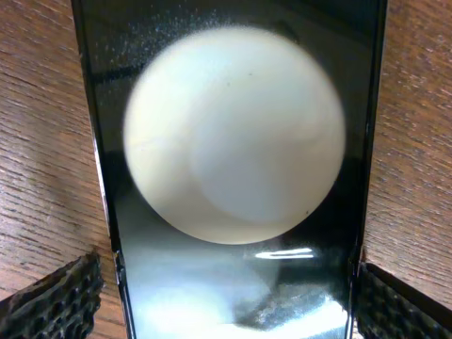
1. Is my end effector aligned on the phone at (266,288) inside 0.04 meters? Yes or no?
Yes
